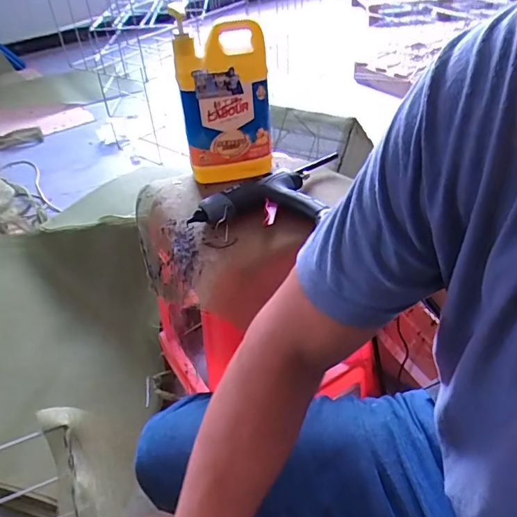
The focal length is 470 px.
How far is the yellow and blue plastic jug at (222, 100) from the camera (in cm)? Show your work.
Endpoints: (216, 23), (232, 181)
Real span ≈ 25.5 cm
Apparent span = sqrt((232 - 216)^2 + (181 - 23)^2) = 159 px
Depth = focal length * real span / apparent span = 470 * 25.5 / 159 = 75.4 cm
